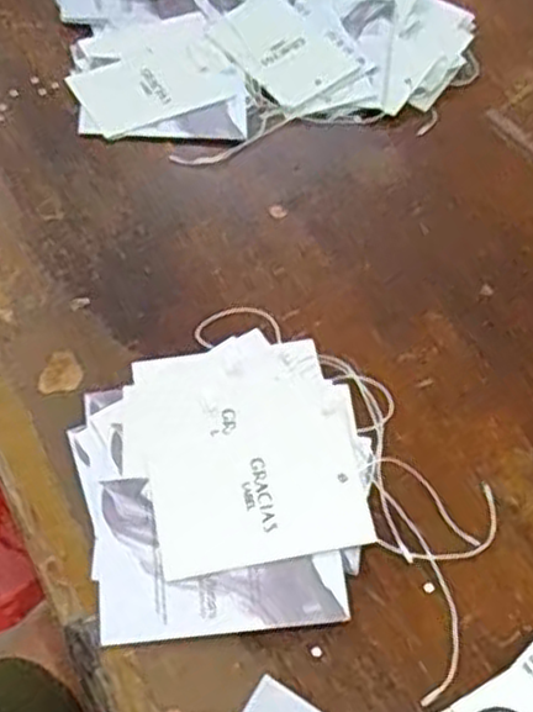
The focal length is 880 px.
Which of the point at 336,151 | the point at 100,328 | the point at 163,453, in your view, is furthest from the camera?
the point at 336,151

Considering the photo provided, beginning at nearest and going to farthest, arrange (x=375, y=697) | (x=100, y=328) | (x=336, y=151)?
(x=375, y=697) → (x=100, y=328) → (x=336, y=151)

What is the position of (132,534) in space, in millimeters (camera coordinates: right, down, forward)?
(-57, 76, 374)

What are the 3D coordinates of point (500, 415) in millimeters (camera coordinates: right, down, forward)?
(116, 29, 435)

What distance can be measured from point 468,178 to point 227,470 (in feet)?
0.85

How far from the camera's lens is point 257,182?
52.5 centimetres

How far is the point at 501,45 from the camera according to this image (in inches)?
24.51

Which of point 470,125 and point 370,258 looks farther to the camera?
point 470,125

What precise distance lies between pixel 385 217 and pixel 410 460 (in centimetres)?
16.5

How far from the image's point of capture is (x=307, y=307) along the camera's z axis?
0.47 meters

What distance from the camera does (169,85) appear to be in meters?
0.56

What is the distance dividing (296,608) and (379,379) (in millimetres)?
132

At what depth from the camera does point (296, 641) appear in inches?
14.00

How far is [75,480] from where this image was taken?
39.3cm

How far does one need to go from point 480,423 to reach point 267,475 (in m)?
0.12

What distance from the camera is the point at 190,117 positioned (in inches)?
21.58

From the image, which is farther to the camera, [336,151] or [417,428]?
[336,151]

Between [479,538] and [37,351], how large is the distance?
229 millimetres

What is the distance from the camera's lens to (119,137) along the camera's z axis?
1.769 ft

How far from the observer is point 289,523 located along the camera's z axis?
375 millimetres

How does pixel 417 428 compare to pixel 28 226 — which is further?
pixel 28 226

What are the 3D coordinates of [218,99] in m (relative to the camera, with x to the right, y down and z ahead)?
(-0.030, -0.160, 0.556)

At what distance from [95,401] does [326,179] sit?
0.21m
